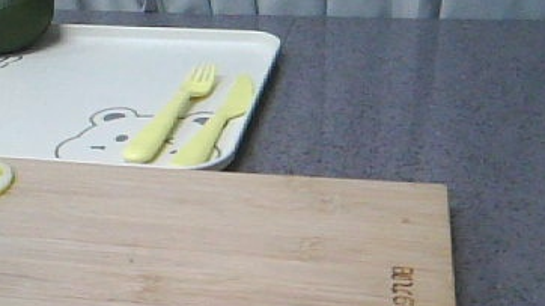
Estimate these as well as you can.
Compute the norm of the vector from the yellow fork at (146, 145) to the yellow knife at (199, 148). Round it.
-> 0.04 m
